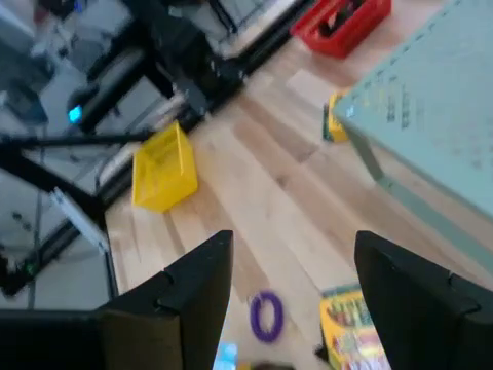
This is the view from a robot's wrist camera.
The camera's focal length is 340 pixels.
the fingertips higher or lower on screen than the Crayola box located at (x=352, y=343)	higher
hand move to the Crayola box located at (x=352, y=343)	right by 6.8 centimetres, then down by 17.8 centimetres, then forward by 13.2 centimetres
